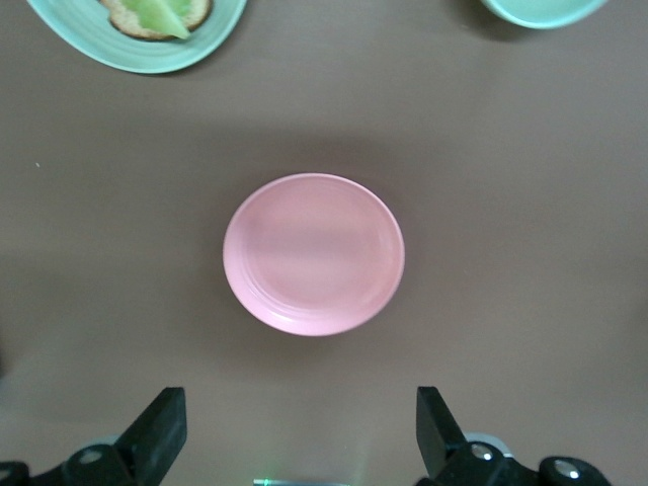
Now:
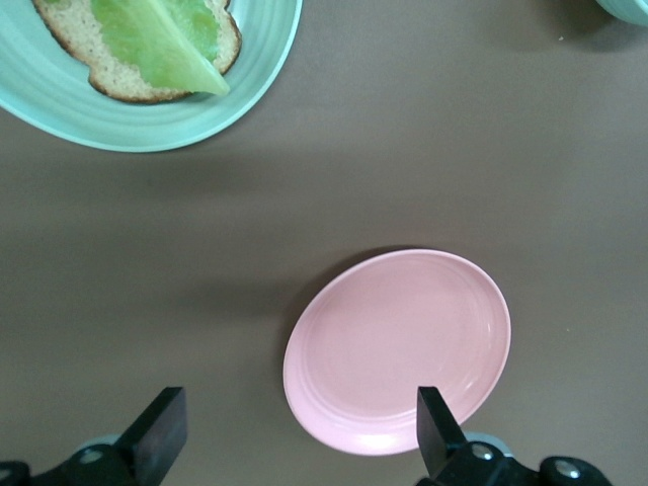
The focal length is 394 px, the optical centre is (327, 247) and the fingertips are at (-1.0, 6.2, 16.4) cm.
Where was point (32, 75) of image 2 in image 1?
[75, 12]
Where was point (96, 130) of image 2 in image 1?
[111, 54]
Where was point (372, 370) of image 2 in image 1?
[296, 269]
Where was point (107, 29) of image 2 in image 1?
out of view
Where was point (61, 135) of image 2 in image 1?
[88, 54]
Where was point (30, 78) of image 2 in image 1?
[74, 13]
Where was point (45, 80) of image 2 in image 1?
[82, 16]
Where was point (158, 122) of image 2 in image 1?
[152, 54]
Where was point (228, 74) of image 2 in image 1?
[202, 26]
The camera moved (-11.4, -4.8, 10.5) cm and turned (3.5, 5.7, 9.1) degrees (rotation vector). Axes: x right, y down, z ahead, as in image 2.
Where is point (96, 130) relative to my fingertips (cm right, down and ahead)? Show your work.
Same point in image 1: (111, 54)
Lens distortion: small
With the camera's turn undone = (111, 54) rotated by (-3.5, -5.7, -9.1) degrees = (36, 112)
Parallax in x = 36 − 96 = -60 px
Pixels from centre = 36 − 327 = -291 px
Depth = (focal length × move right − pixels from centre × move ahead) / parallax = (394 × (-11.4) − (-291) × 10.5) / (-60) = (-4491.6 − (-3055.5)) / (-60) = -1436.1 / (-60) = 23.9 cm
Right of the camera ≈ -14.2 cm
Down from the camera ≈ -7.2 cm
From the fingertips = (right, down, depth) − fingertips = (-14.2, -7.2, 23.9) − (-1.0, 6.2, 16.4) = (-13.2, -13.4, 7.5) cm
Would the fingertips close on that exact spot? no
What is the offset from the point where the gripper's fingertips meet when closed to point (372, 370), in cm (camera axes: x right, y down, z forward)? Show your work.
Same point in image 1: (296, 269)
Lens distortion: small
With the camera's turn undone = (296, 269) rotated by (-3.5, -5.7, -9.1) degrees = (262, 301)
Parallax in x = 262 − 372 = -110 px
Pixels from centre = 262 − 327 = -65 px
Depth = (focal length × move right − pixels from centre × move ahead) / parallax = (394 × (-11.4) − (-65) × 10.5) / (-110) = (-4491.6 − (-682.5)) / (-110) = -3809.1 / (-110) = 34.6 cm
Right of the camera = (x − centre x) × depth / focal length = (372 − 327) × 34.6 / 394 = 4.0 cm
Down from the camera = (y − centre y) × depth / focal length = (370 − 247) × 34.6 / 394 = 10.8 cm
From the fingertips = (right, down, depth) − fingertips = (4.0, 10.8, 34.6) − (-1.0, 6.2, 16.4) = (5.0, 4.6, 18.2) cm
Would the fingertips close on that exact spot? no
